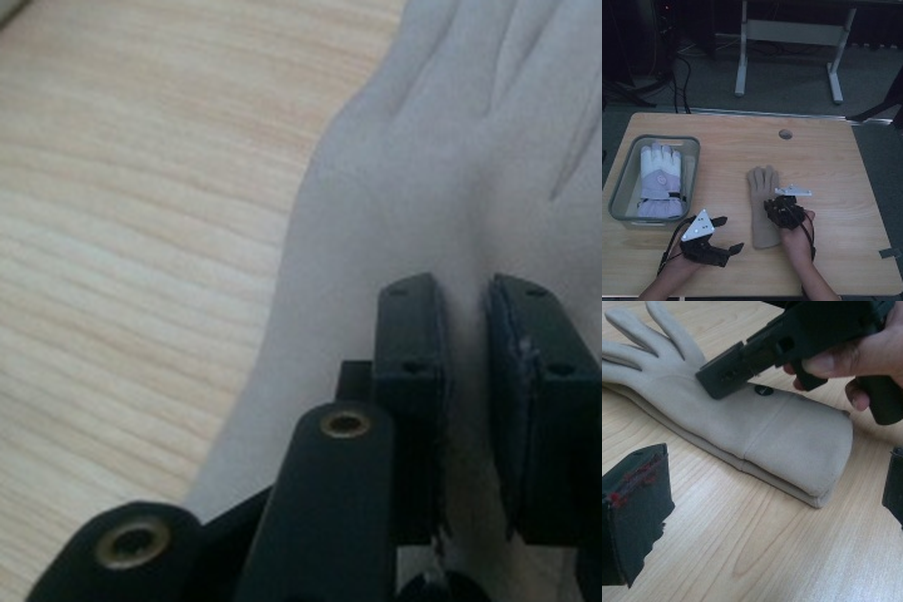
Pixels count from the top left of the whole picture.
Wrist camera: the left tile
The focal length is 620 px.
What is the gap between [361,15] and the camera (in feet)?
0.639

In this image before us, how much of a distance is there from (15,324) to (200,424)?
62 mm

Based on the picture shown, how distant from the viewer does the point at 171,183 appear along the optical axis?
0.180m

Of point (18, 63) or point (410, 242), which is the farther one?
point (18, 63)

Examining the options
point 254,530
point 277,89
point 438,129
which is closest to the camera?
point 254,530

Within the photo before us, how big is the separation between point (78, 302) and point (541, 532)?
131 mm

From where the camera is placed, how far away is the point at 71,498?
14.1 cm

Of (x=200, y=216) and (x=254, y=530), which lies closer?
(x=254, y=530)

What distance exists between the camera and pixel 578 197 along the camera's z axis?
0.115 metres

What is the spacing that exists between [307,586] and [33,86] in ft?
0.701

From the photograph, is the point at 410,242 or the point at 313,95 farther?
the point at 313,95

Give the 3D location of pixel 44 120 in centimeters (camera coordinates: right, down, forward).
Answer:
(-8.0, -5.7, 21.0)

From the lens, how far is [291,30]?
0.200 metres

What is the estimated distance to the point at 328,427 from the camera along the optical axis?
71 mm

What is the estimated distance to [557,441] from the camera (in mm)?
71

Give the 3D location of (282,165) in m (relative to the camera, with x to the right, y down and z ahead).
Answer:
(-0.004, -0.037, 0.172)

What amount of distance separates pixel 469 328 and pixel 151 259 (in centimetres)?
9.3

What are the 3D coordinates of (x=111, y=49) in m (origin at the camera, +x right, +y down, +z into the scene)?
(-0.062, -0.085, 0.220)

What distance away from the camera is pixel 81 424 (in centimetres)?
15.0

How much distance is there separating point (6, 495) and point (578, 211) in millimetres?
136

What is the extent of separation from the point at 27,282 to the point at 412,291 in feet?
0.391

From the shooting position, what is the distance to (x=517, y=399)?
0.077m

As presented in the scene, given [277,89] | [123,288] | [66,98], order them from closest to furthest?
[123,288] → [277,89] → [66,98]
